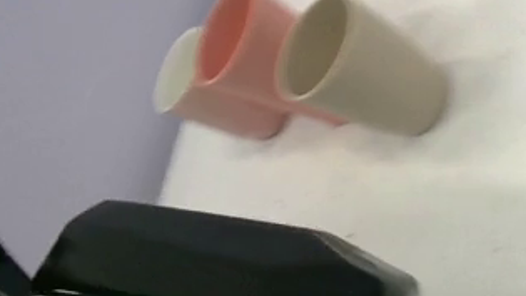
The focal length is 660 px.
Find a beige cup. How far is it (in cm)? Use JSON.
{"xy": [348, 64], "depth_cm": 40.6}
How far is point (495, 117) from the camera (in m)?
0.43
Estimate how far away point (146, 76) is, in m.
0.88
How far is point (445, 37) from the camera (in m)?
0.49
